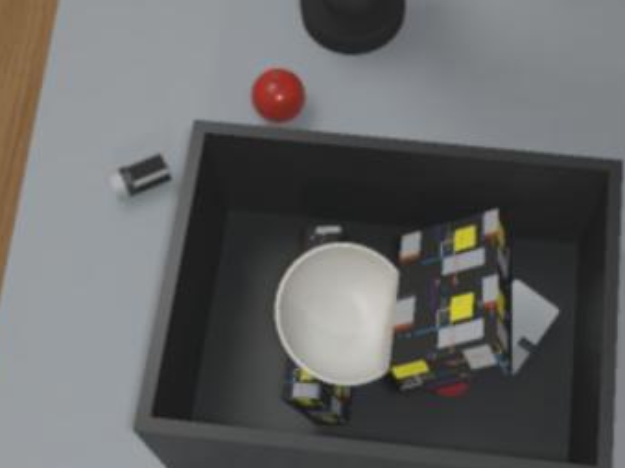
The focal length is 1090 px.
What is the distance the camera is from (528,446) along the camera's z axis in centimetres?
105.0

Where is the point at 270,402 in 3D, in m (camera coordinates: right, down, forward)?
(-0.043, 0.169, 1.085)

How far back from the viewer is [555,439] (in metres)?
1.051

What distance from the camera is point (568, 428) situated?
1.055m

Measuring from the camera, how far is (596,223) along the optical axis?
1.026 m

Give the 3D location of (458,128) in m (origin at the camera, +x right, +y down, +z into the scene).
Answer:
(0.162, -0.118, 1.205)

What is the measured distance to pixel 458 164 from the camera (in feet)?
3.327

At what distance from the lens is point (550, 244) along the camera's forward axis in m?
1.138

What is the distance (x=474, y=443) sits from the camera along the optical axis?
1055mm

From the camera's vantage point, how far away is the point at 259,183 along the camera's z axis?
1108 mm

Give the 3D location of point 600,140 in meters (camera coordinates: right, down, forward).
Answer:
(0.317, -0.103, 1.188)

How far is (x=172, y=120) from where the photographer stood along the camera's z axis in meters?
1.230

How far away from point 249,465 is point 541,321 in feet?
1.057

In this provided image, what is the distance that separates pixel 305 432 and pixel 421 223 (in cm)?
25.1
